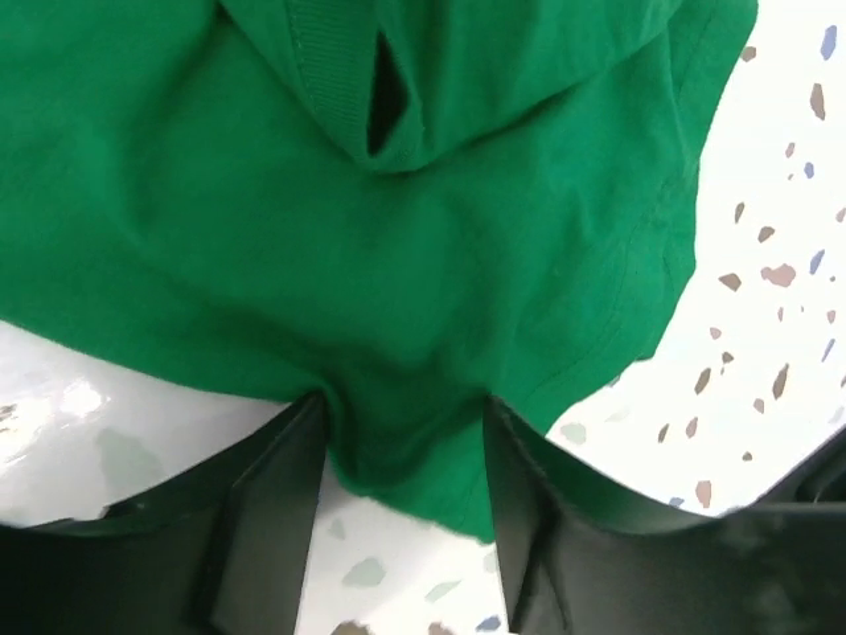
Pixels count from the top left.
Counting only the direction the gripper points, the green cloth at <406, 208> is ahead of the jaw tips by 2.9 centimetres.
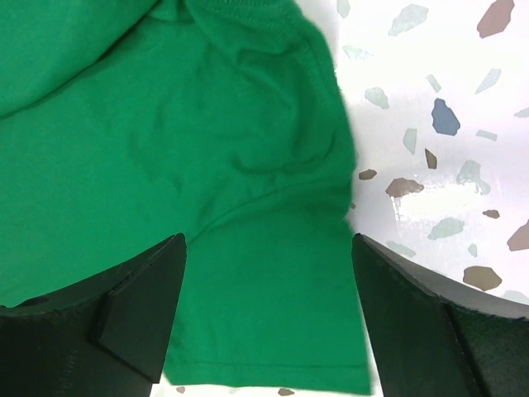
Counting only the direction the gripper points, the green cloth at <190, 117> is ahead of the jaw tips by 9.9 centimetres.
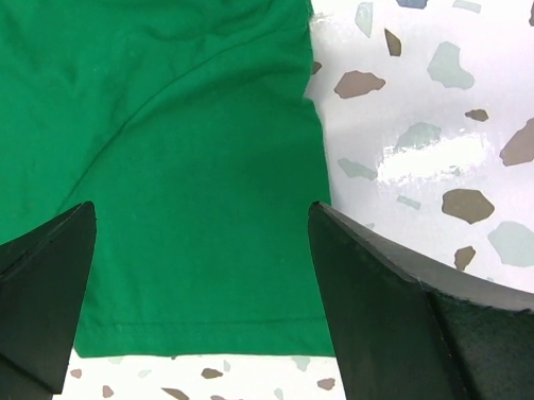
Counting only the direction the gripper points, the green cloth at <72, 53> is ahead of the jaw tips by 10.2 centimetres.
